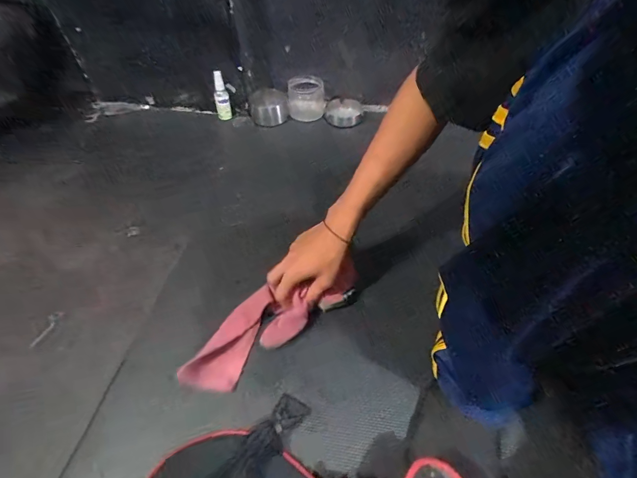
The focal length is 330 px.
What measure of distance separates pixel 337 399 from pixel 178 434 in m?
0.198

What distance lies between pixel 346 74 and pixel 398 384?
2.510 ft

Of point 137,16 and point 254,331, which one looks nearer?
point 254,331

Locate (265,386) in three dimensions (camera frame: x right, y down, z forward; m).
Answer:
(-0.070, 0.196, 0.445)

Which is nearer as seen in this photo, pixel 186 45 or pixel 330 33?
pixel 186 45

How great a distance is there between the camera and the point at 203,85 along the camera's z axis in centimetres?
82.7

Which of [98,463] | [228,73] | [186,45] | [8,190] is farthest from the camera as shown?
[228,73]

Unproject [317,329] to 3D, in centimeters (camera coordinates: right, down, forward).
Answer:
(-0.1, 13.3, 49.2)

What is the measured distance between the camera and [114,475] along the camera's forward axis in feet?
1.262

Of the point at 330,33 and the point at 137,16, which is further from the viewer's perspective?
the point at 330,33

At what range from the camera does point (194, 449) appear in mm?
383

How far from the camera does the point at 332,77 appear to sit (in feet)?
2.864

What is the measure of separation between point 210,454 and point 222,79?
78.4cm

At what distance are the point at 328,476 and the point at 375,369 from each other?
13.7 cm

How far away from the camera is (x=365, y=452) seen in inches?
15.58

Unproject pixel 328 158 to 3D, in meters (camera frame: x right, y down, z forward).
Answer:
(0.027, -0.212, 0.880)

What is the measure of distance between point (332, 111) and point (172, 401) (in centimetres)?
75.9

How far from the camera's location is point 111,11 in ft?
1.834

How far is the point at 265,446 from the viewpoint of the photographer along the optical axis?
388 mm

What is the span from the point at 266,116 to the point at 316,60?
0.758 feet

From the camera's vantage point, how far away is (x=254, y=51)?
789 millimetres

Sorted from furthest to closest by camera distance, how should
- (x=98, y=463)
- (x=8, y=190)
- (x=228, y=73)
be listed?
1. (x=228, y=73)
2. (x=8, y=190)
3. (x=98, y=463)

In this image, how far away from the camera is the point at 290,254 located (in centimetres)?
48.7
